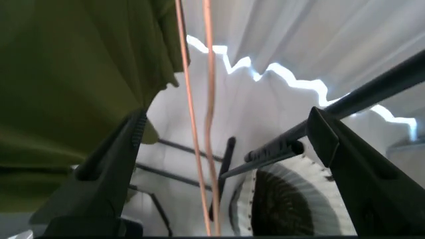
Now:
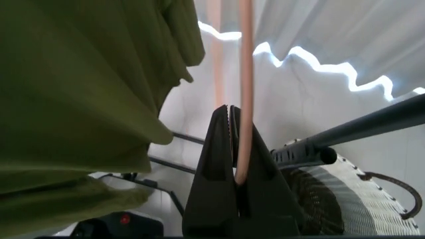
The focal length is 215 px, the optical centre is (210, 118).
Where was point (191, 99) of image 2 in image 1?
[175, 106]
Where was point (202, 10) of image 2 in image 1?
[190, 23]
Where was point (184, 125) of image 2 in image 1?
[167, 131]
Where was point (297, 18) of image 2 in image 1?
[276, 37]
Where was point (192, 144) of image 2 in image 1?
[173, 150]
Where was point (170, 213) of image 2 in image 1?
[151, 214]
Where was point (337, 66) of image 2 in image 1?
[310, 82]
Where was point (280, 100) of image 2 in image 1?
[259, 111]
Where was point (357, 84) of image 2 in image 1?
[327, 99]
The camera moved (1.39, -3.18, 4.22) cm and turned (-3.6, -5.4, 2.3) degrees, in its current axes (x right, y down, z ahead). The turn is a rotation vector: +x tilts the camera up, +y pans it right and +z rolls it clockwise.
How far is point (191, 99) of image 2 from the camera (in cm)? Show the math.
Match in image 1: (175, 106)
Lens distortion: small
With the camera's turn undone = (175, 106) rotated by (3.6, 5.4, -2.3) degrees = (195, 94)
Disparity in y = 94 - 99 = -5 px, too small to triangulate
Estimated depth ≈ 108.8 cm
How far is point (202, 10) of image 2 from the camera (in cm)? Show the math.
Match in image 1: (190, 23)
Lens distortion: small
With the camera's turn undone = (190, 23) rotated by (3.6, 5.4, -2.3) degrees = (206, 7)
Disparity in x = 206 - 202 = 4 px, too small to triangulate
Estimated depth ≈ 106.8 cm
